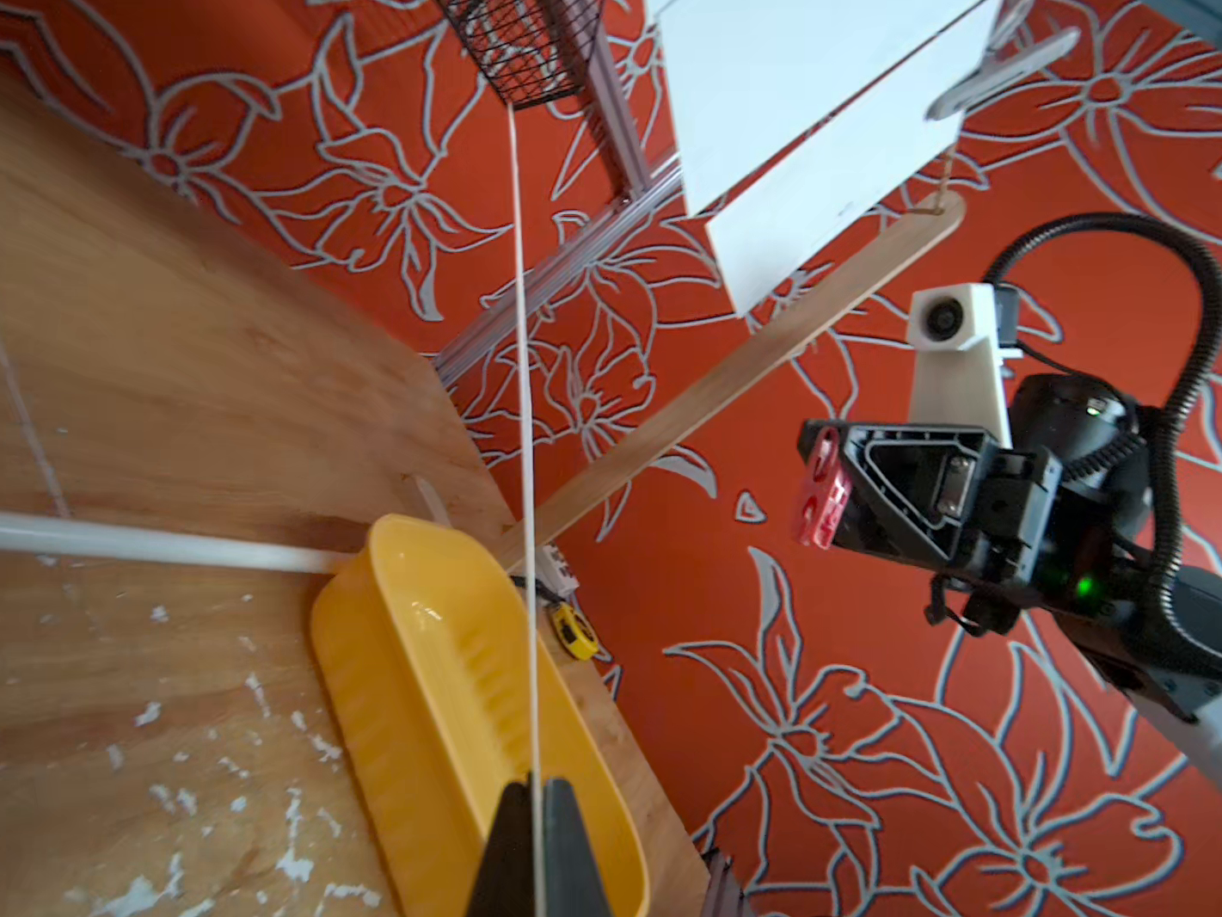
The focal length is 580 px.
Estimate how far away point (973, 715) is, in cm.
61.8
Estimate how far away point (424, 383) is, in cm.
78.0
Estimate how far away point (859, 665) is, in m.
0.666
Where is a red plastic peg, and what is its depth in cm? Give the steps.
Pixel: (822, 500)
Opposite edges: (818, 548), (837, 435)
Size in the image = √((837 − 818)² + (548 − 435)²) = 115 px
Physical size ≈ 5.5 cm
Depth = focal length × physical size / size in the image = 580 × 5.5 / 115 = 27.7 cm
